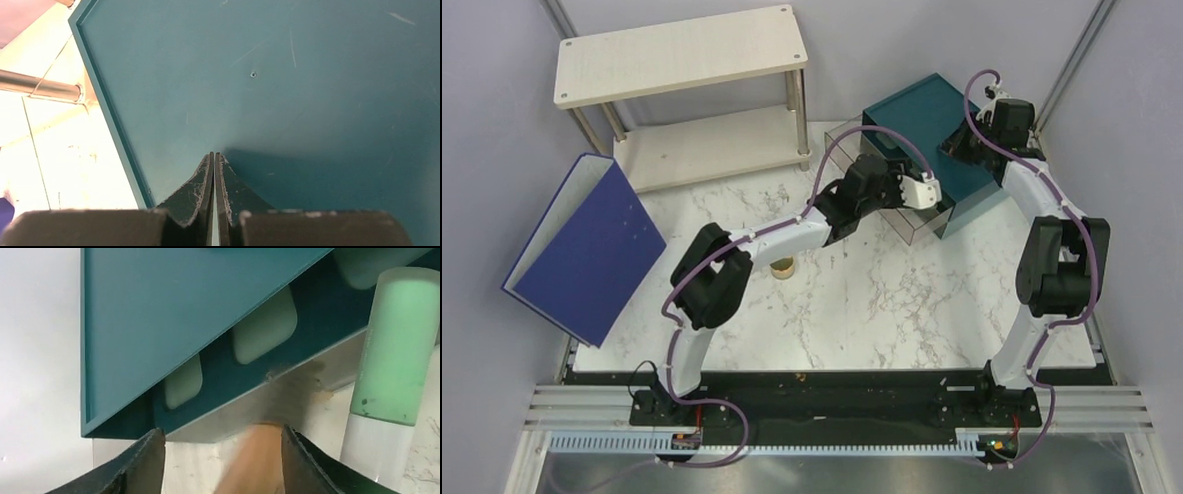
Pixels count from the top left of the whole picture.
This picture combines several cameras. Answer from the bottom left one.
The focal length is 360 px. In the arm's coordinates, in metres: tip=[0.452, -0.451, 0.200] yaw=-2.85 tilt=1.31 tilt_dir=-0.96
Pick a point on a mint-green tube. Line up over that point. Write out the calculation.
Mint-green tube: pixel (398, 349)
Going straight down, the gripper lands at: (410, 458)
Error right in the picture: about 0.049 m (as if seen from straight overhead; perspective puts the point's pixel left of the landing spot)
Error up in the picture: about 0.039 m
Picture right, in the arm's axes = (cos(yaw), sin(yaw)) = (cos(-2.85), sin(-2.85)) = (-0.958, -0.287)
Picture up, in the arm's axes = (-sin(yaw), cos(yaw)) = (0.287, -0.958)
Move = error right * picture right + error up * picture up = 0.049 * (-0.958, -0.287) + 0.039 * (0.287, -0.958) = (-0.036, -0.051) m
New position = tip + move = (0.452, -0.451) + (-0.036, -0.051) = (0.416, -0.502) m
Length of the move = sqrt((-0.036)^2 + (-0.051)^2) = 0.062 m
Lined up already (within 0.02 m)? 0.062 >= 0.02, so no
